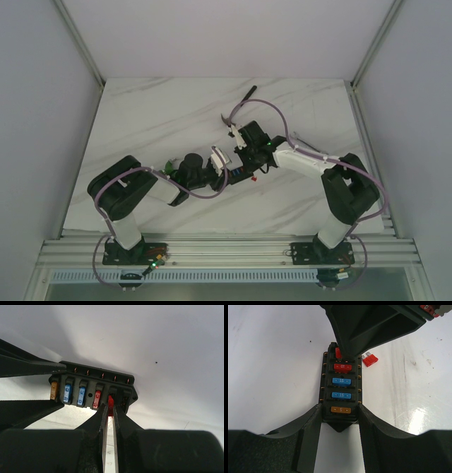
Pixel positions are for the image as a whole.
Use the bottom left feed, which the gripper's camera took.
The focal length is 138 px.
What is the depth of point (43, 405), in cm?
15.1
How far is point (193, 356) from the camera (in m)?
0.160
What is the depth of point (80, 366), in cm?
16.1
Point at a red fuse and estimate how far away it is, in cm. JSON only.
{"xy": [111, 404], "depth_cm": 14.2}
